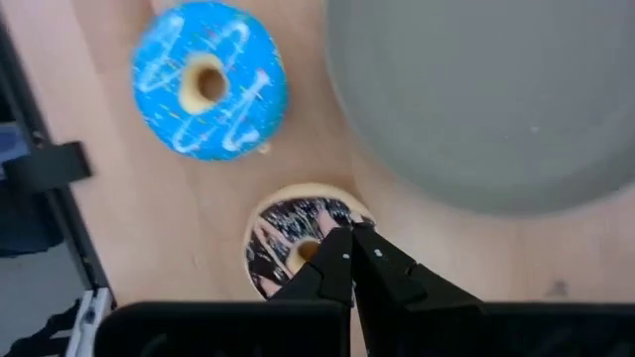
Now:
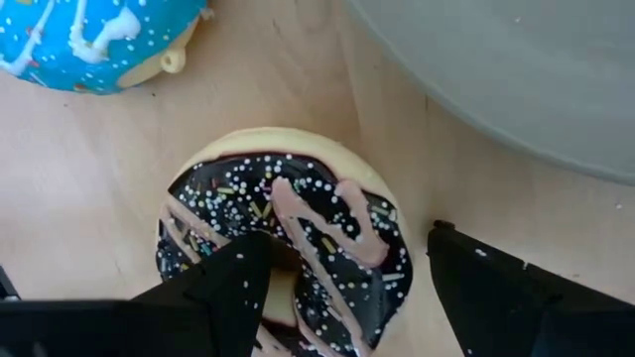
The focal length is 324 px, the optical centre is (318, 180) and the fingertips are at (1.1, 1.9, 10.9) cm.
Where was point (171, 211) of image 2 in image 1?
[262, 227]
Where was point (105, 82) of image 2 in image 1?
[230, 158]
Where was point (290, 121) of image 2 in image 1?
[319, 179]
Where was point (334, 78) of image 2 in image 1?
[342, 159]
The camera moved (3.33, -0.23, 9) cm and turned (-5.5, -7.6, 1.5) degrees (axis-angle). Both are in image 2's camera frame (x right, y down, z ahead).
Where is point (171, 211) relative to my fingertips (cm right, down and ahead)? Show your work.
In image 1: (262, 227)
Lens distortion: small
With the camera's turn undone = (262, 227) rotated by (5.5, 7.6, -1.5) degrees = (307, 196)
Shift in x = 307 - 171 = 136 px
Pixels from centre = 307 - 318 = -11 px
Depth = (focal length * move right - pixels from centre * move ahead) / shift = (324 * 3.33 - (-11) * 9) / 136 = (1078.92 - (-99)) / 136 = 1177.92 / 136 = 8.7 cm
Right of the camera = (x - centre x) * depth / focal length = (171 - 318) * 8.7 / 324 = -3.9 cm
Down from the camera = (y - centre y) * depth / focal length = (211 - 180) * 8.7 / 324 = 0.8 cm
Offset = (right, down, depth) - fingertips = (-3.9, 0.8, 8.7) - (1.1, 1.9, 10.9) = (-5.0, -1.1, -2.2) cm
Would the fingertips close on that exact spot? no
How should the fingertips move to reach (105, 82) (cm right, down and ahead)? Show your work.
In image 1: (230, 158)
Lens distortion: small
With the camera's turn undone = (230, 158) rotated by (5.5, 7.6, -1.5) degrees = (273, 129)
Shift in x = 273 - 105 = 168 px
Pixels from centre = 273 - 318 = -45 px
Depth = (focal length * move right - pixels from centre * move ahead) / shift = (324 * 3.33 - (-45) * 9) / 168 = (1078.92 - (-405)) / 168 = 1483.92 / 168 = 8.8 cm
Right of the camera = (x - centre x) * depth / focal length = (105 - 318) * 8.8 / 324 = -5.8 cm
Down from the camera = (y - centre y) * depth / focal length = (82 - 180) * 8.8 / 324 = -2.7 cm
Offset = (right, down, depth) - fingertips = (-5.8, -2.7, 8.8) - (1.1, 1.9, 10.9) = (-6.9, -4.6, -2.1) cm
Would the fingertips close on that exact spot? no
